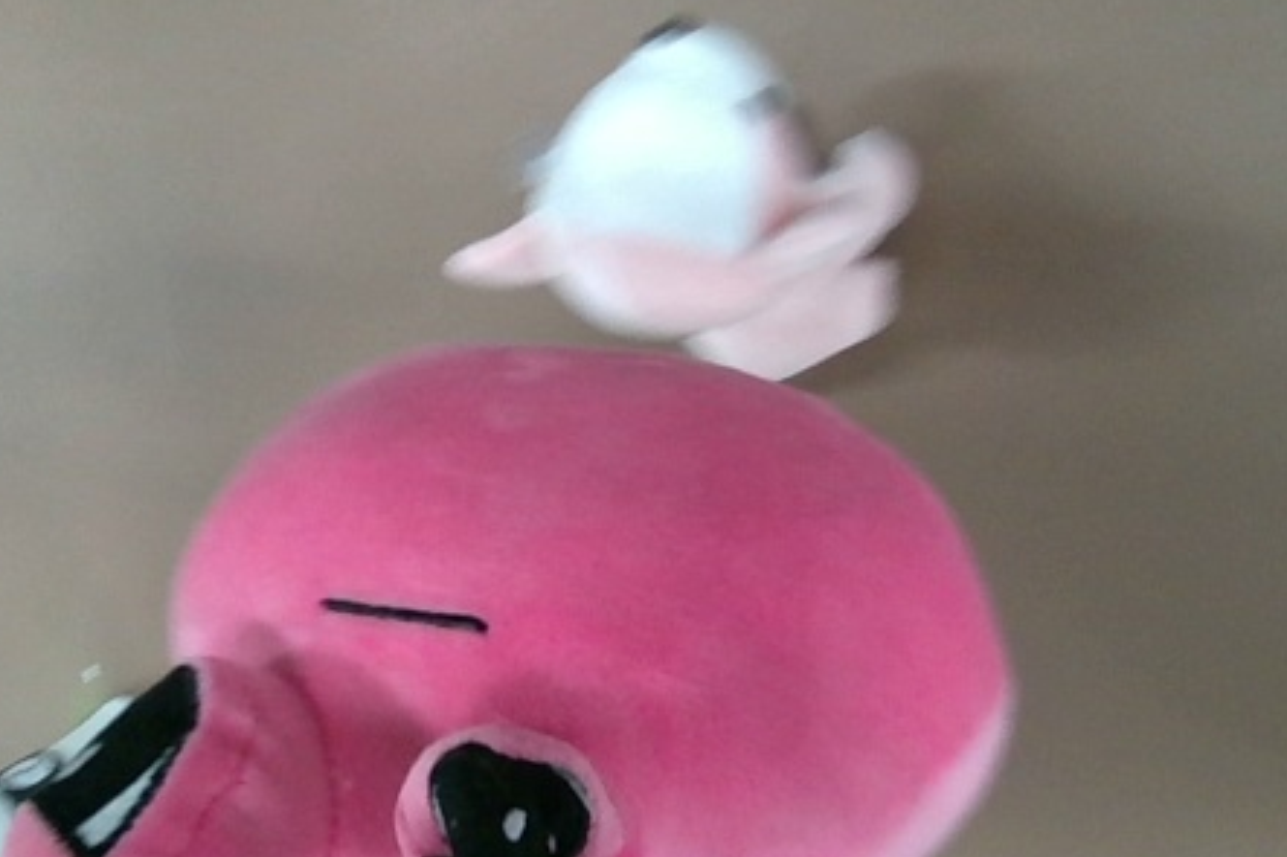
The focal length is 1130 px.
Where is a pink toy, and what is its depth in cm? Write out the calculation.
Position in the image: (649, 576)
Endpoints: (125, 713), (996, 638)
Size in the image = √((996 − 125)² + (713 − 638)²) = 874 px
True size ≈ 14.4 cm
Depth = focal length × true size ÷ size in the image = 1130 × 14.4 ÷ 874 = 18.6 cm
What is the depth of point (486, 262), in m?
0.47
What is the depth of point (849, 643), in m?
0.18
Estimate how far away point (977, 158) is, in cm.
48.7
